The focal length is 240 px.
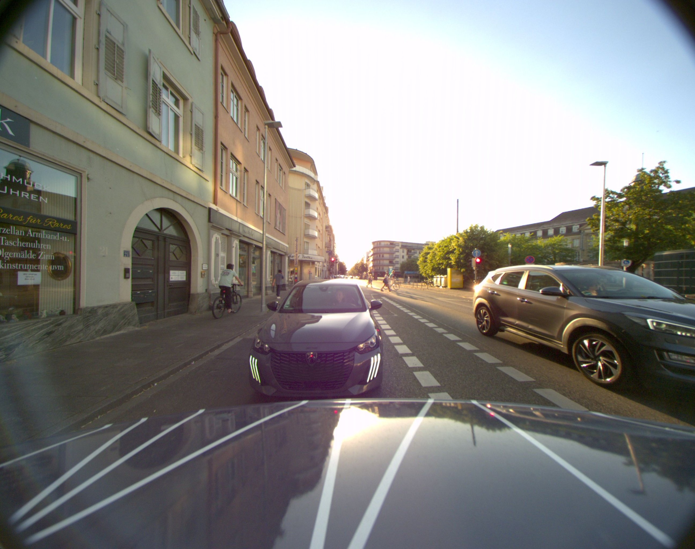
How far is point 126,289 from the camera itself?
577 centimetres

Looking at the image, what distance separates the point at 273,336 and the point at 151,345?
3.88 m

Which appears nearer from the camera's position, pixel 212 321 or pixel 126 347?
pixel 126 347

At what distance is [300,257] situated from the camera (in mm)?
34964

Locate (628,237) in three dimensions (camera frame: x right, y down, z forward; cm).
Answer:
(1589, -229, 1389)

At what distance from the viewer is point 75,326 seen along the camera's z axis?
4606mm

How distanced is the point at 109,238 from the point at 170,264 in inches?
90.7

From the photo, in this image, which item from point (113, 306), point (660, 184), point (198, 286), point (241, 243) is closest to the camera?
point (113, 306)

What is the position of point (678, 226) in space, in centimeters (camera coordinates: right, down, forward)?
(1707, -263, 1264)

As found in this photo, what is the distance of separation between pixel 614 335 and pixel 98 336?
8.66 meters

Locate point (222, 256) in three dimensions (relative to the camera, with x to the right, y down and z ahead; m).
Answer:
(-5.42, -0.86, 10.45)

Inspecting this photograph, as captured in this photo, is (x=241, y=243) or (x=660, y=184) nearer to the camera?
(x=241, y=243)

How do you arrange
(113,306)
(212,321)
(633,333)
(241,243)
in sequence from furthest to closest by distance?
(241,243), (212,321), (113,306), (633,333)

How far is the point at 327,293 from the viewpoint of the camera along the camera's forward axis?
4270 millimetres

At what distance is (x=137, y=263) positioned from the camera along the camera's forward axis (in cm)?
634

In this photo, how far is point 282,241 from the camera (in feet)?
64.4

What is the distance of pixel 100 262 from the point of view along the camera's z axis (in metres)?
5.16

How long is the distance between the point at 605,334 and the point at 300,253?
36257mm

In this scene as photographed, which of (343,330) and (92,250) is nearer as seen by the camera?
(343,330)

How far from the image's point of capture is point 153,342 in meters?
5.49

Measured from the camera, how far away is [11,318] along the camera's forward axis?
479cm

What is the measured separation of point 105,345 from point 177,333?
4.69 feet

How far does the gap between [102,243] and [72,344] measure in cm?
209
